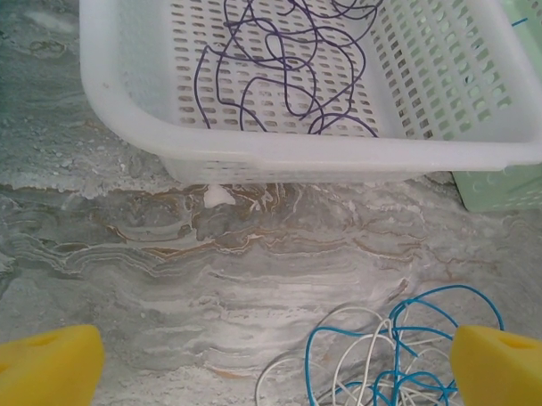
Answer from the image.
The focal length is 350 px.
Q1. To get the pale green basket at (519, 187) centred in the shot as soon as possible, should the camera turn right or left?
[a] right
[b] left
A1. a

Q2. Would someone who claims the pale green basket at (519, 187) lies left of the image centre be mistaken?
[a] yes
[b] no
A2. a

